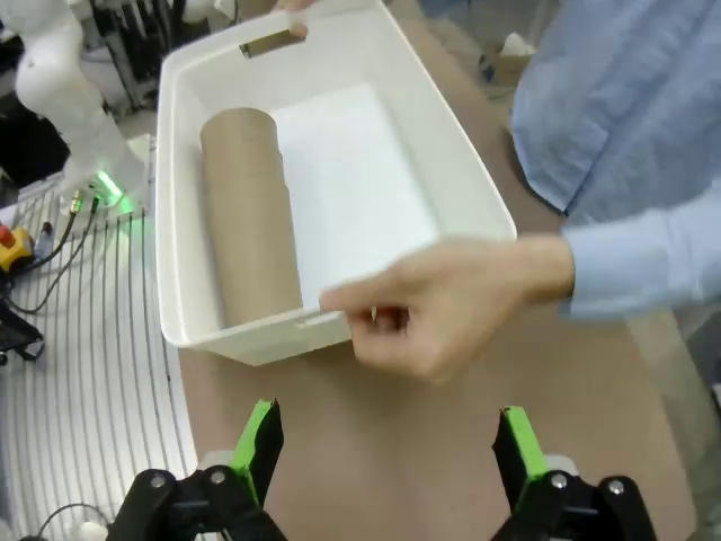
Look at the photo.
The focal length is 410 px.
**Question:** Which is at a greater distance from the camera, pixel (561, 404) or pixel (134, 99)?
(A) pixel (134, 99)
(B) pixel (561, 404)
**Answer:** A

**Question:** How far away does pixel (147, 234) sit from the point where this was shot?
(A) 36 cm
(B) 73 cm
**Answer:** B

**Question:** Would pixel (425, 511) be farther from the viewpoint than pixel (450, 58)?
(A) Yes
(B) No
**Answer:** B

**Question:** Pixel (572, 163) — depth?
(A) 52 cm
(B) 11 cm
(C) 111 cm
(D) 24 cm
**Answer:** A

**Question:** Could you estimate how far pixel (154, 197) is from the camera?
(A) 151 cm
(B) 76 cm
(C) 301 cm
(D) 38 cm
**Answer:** B

